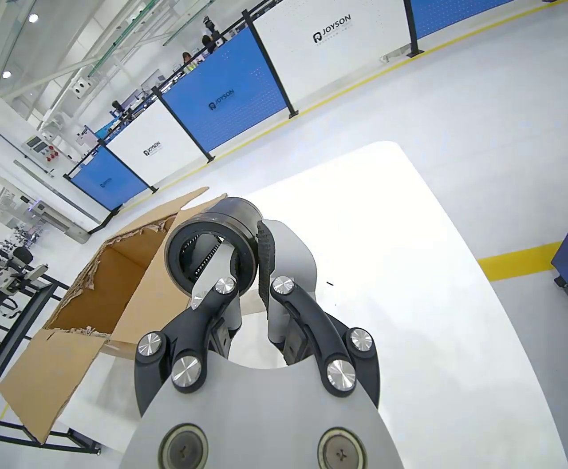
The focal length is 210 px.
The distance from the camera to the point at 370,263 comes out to 32.0 cm.
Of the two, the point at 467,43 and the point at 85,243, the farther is the point at 85,243.
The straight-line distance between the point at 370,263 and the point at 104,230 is 490.5 cm.
